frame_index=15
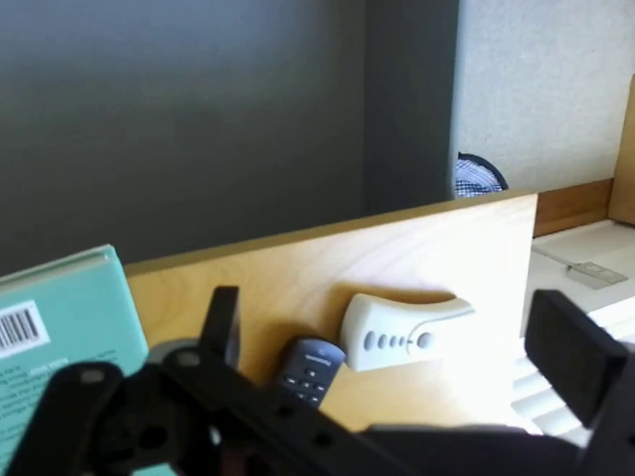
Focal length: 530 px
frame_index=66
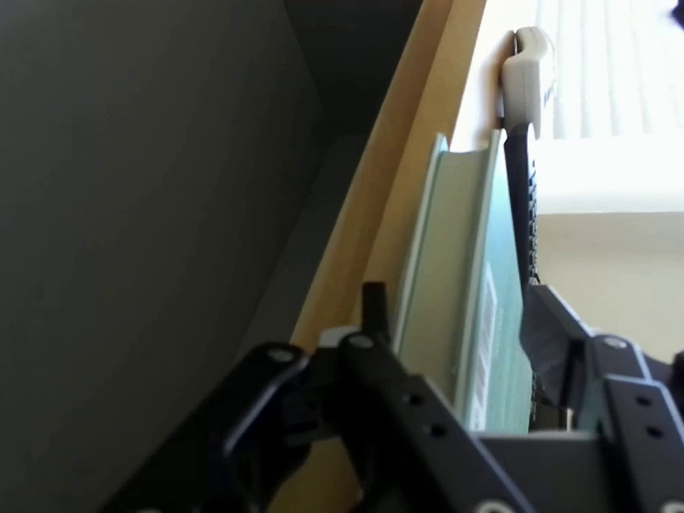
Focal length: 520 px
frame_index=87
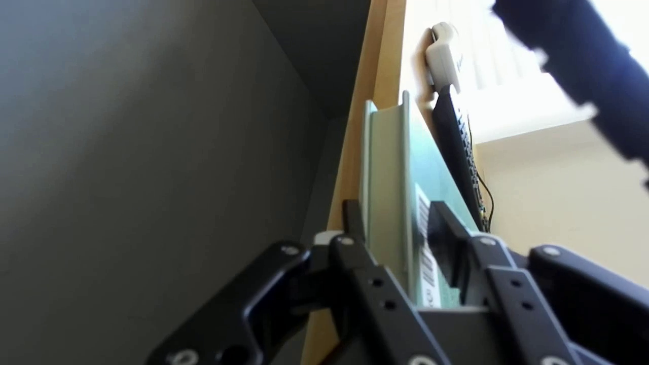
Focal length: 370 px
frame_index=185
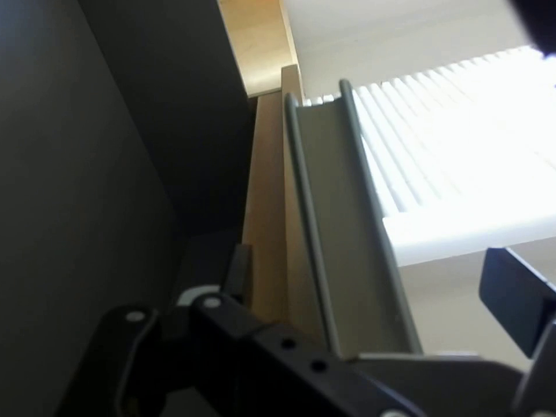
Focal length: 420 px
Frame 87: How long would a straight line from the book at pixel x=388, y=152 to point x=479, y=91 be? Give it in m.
Just about 0.79 meters.
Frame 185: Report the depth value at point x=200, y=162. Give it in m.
It's 0.61 meters away.
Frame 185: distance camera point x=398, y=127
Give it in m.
1.31 meters.
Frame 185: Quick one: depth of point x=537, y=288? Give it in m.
0.12 meters or so.
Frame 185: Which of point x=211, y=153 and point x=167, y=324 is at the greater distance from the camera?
Farther: point x=211, y=153
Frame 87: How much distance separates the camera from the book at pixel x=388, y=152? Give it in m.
Looks like 0.18 meters.
